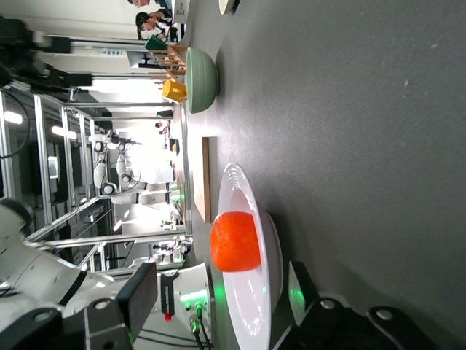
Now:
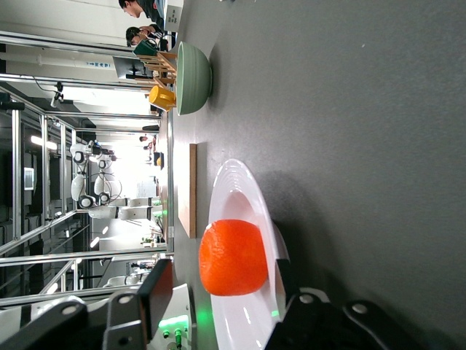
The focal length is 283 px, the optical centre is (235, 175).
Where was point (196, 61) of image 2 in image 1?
[203, 66]
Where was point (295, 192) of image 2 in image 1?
[282, 190]
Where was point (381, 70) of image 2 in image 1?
[330, 109]
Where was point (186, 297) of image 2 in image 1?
[204, 275]
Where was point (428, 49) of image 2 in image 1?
[353, 102]
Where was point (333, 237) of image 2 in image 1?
[306, 227]
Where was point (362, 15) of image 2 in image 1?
[319, 63]
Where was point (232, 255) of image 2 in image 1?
[234, 240]
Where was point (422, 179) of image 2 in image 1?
[351, 191]
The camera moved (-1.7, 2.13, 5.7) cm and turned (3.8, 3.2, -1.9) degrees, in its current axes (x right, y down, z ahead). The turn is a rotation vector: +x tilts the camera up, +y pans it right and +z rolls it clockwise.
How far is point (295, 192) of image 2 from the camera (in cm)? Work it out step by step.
Match in image 1: (282, 190)
Lens distortion: small
Without the rotation = (282, 190) rotated by (-3.8, -3.2, 1.9) degrees = (265, 210)
Shift in x = 265 - 295 = -30 px
Pixels from centre = 265 - 235 = 30 px
Depth = (focal length * move right - pixels from centre * move ahead) / shift = (283 * (-1.7) - 30 * 5.7) / (-30) = (-481.1 - 171) / (-30) = -652.1 / (-30) = 21.7 cm
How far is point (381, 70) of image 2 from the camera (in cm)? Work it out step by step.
Match in image 1: (330, 109)
Lens distortion: small
Without the rotation = (330, 109) rotated by (-3.8, -3.2, 1.9) degrees = (313, 132)
Shift in x = 313 - 381 = -68 px
Pixels from centre = 313 - 235 = 78 px
Depth = (focal length * move right - pixels from centre * move ahead) / shift = (283 * (-1.7) - 78 * 5.7) / (-68) = (-481.1 - 444.6) / (-68) = -925.7 / (-68) = 13.6 cm
